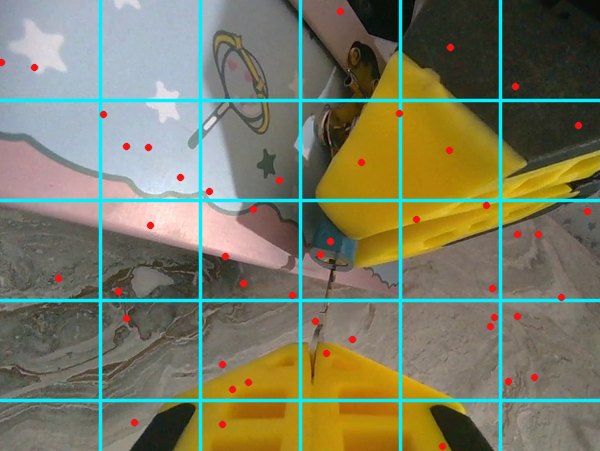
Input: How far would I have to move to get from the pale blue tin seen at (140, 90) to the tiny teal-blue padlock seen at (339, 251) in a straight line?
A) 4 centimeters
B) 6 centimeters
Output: B
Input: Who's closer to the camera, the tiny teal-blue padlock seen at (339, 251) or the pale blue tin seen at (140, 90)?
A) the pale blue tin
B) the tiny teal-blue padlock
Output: A
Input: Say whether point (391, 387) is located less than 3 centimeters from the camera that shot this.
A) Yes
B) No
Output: B
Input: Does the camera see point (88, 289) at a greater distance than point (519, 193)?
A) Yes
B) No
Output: A
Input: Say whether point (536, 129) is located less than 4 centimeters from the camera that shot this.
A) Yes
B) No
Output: B
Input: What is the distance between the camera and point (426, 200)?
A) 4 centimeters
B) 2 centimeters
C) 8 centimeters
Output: C
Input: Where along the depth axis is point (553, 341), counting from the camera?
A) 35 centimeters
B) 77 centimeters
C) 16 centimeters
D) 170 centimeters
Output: A
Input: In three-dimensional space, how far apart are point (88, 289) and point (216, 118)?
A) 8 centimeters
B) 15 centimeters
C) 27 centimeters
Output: B
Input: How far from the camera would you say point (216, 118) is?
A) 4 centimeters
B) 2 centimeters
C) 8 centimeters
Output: C
